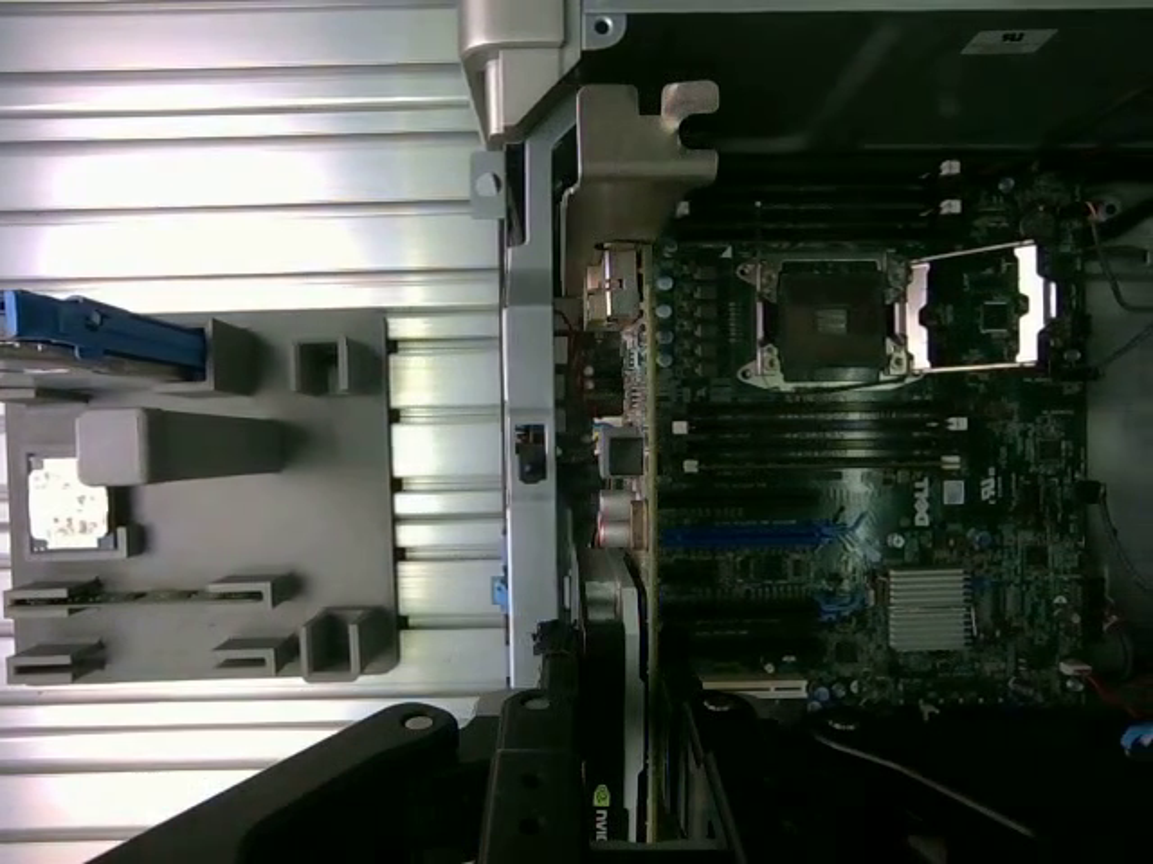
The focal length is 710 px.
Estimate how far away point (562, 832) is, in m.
0.074
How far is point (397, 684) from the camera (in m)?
0.407
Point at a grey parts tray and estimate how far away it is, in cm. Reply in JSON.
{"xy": [202, 526], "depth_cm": 40.1}
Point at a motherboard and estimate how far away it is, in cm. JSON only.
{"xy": [867, 418], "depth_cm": 38.5}
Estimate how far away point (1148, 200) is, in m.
0.401
